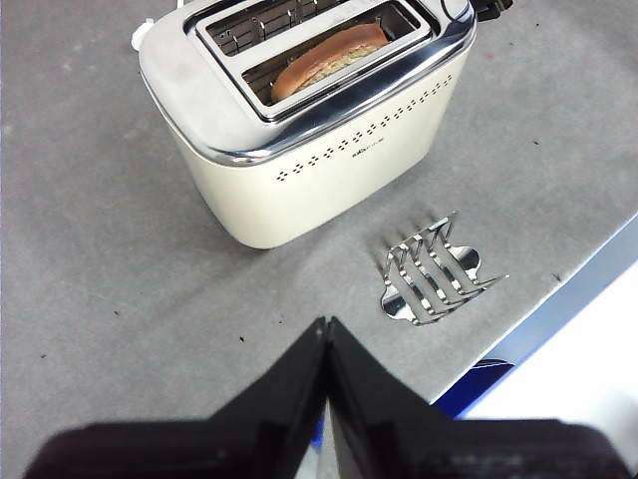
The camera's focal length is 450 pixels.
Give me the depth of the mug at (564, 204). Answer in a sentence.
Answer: I can't spot any mug.
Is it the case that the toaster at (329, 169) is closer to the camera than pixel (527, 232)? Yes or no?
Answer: Yes.
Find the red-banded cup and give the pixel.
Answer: I don't see a red-banded cup.
